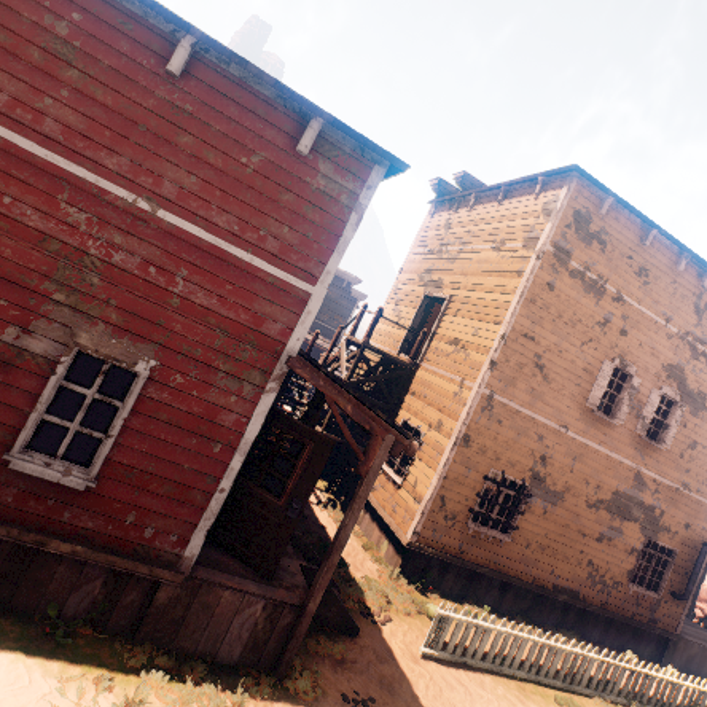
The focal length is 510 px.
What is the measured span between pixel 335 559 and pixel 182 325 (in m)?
3.87

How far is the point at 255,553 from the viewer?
26.1 feet

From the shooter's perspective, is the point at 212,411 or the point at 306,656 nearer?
the point at 212,411

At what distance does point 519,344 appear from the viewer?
1290cm

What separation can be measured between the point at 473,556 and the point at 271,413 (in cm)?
802

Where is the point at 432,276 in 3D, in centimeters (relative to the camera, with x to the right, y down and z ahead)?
(274, -276, 1737)

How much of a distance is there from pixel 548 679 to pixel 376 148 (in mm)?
11249

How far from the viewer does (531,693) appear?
10.7 m

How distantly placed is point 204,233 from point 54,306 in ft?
6.22

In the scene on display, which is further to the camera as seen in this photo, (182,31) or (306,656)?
(306,656)

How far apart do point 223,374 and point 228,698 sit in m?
3.93

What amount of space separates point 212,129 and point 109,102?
1.18 metres

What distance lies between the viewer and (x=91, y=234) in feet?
19.5

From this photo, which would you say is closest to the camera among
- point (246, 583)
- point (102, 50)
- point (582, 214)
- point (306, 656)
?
point (102, 50)

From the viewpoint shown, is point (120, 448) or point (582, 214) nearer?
point (120, 448)

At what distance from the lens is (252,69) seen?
592 centimetres

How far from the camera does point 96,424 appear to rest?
34.3ft

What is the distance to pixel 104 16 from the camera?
5538 millimetres

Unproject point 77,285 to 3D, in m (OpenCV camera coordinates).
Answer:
(-3.24, -0.83, 5.98)

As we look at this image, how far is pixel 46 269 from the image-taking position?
5856 millimetres

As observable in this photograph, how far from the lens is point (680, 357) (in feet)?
48.4

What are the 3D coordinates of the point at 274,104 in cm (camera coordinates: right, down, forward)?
(-102, -325, 629)

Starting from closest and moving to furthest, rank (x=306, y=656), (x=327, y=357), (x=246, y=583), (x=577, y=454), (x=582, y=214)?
(x=246, y=583), (x=306, y=656), (x=582, y=214), (x=577, y=454), (x=327, y=357)
